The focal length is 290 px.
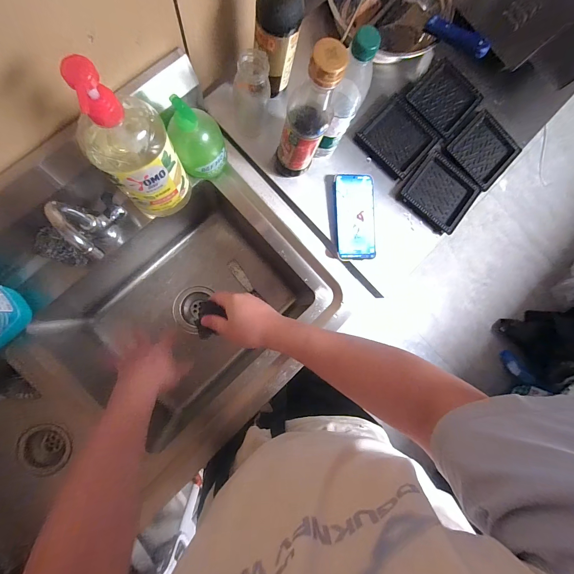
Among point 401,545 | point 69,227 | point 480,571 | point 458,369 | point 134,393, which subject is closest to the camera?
point 480,571

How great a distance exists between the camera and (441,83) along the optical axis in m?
0.635

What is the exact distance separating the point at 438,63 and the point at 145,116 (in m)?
0.631

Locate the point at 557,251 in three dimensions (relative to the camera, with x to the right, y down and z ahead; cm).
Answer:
(177.9, -23.4, 193.1)

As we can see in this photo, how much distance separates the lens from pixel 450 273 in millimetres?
1720

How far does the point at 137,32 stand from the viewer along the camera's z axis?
0.409 metres

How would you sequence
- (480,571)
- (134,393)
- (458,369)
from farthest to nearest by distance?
(458,369), (134,393), (480,571)

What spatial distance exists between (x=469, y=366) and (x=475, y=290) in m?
0.439

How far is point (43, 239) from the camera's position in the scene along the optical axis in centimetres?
48.1

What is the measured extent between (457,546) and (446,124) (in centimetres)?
72.2

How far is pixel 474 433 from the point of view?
252 millimetres

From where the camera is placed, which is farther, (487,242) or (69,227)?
(487,242)

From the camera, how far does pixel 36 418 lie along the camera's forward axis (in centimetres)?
77.2

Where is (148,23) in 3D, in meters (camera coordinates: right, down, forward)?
(-0.195, -0.370, 0.413)

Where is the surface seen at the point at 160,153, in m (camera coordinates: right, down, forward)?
(-0.172, -0.181, 0.398)

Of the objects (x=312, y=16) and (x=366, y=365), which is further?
(x=312, y=16)

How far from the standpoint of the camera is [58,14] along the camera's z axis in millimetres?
355

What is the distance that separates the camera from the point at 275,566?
0.762 feet

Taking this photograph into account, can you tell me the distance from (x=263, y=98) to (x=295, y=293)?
0.443m

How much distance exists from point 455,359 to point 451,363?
0.029 metres

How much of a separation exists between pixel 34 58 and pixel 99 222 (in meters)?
0.218

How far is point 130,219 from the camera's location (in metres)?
0.572

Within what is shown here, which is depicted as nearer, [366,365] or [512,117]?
[366,365]
